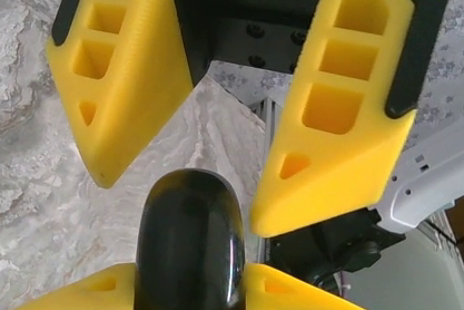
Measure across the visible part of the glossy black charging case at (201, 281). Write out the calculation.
True size ~ 1.8 cm
Opposite edges: (136, 281), (242, 281)
Apparent size = 242 - 136 = 106 px
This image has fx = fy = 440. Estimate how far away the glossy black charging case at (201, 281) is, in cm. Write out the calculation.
Depth = focal length * true size / apparent size = 440 * 1.8 / 106 = 7.5 cm
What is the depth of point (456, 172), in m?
0.385
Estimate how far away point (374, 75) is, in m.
0.091
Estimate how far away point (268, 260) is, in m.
0.521
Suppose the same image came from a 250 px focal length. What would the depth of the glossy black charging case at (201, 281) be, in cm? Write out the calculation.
Depth = focal length * true size / apparent size = 250 * 1.8 / 106 = 4.2 cm
